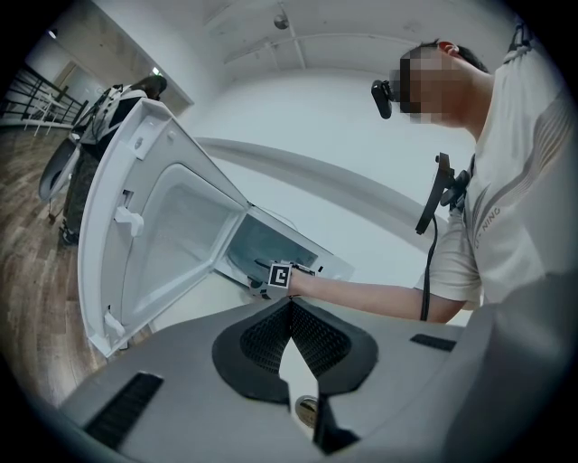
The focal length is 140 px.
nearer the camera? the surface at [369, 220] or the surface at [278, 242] the surface at [278, 242]
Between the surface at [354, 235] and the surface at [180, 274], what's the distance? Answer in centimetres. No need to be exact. 81 centimeters
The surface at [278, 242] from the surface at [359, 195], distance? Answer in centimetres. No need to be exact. 66 centimeters
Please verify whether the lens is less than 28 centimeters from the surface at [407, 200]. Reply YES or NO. NO
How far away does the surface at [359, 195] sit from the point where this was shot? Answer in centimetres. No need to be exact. 80 centimeters
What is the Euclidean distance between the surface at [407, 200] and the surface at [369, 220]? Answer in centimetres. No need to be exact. 24 centimeters
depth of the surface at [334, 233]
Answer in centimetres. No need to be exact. 80 centimeters
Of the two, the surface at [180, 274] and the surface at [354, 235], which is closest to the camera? the surface at [180, 274]
